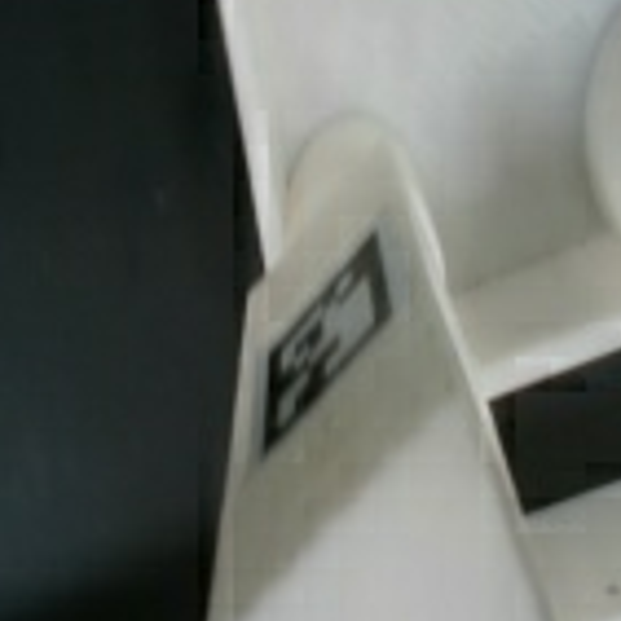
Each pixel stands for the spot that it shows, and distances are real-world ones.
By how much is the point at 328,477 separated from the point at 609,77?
0.311ft

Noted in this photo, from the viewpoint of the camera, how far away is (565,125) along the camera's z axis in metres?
0.150

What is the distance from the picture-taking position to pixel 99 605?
17.5cm

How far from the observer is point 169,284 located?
160 millimetres

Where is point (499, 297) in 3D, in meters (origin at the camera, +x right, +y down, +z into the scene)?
(0.042, -0.002, 0.151)

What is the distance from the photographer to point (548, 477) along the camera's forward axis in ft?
0.553

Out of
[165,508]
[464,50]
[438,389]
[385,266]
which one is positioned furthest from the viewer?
[165,508]

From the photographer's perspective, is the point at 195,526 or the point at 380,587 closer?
the point at 380,587

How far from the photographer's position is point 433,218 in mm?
154

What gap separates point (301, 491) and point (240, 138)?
0.084 metres

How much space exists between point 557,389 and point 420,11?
6.1cm

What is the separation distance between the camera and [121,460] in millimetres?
168

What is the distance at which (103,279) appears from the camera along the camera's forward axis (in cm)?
15.9

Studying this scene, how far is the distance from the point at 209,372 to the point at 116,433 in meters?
0.024

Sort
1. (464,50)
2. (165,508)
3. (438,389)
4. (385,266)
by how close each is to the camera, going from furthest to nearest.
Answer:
1. (165,508)
2. (464,50)
3. (385,266)
4. (438,389)

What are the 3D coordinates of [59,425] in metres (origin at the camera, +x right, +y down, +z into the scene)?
(-0.059, 0.015, 0.166)

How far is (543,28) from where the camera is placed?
0.480 feet

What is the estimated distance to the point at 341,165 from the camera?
136 millimetres

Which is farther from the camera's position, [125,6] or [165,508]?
[165,508]

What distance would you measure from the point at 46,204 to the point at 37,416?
29 millimetres

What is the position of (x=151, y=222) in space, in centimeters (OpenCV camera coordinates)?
(-3.5, -1.1, 15.7)

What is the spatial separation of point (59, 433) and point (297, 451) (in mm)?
102
